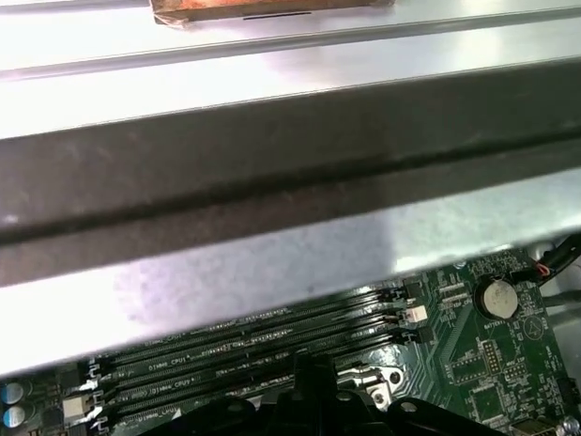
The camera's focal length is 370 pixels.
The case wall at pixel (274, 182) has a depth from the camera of 33 mm.
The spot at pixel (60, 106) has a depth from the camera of 199 mm.
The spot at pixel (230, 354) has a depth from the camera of 170 mm.
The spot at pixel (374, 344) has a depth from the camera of 180 mm.
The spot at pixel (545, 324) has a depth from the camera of 201 mm.
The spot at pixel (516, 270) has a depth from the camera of 206 mm.
